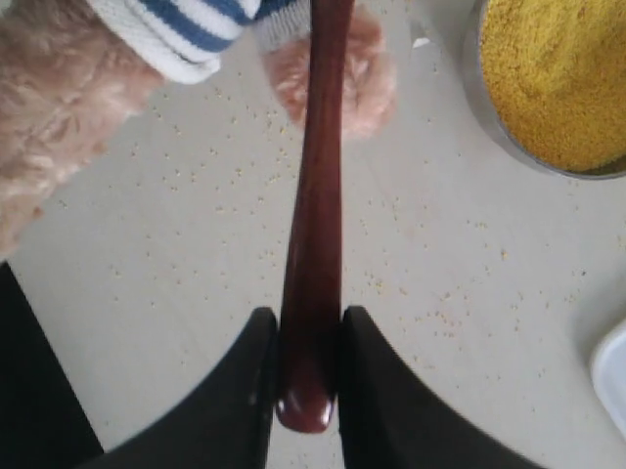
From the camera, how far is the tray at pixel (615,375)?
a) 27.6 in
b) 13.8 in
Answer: b
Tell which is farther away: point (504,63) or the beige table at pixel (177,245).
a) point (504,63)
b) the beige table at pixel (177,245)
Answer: b
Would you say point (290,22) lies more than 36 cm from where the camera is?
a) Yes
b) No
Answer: b
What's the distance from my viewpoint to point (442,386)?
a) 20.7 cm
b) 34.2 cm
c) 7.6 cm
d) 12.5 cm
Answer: b
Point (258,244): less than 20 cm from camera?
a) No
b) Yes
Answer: a
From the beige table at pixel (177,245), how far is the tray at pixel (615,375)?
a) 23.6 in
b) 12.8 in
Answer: b
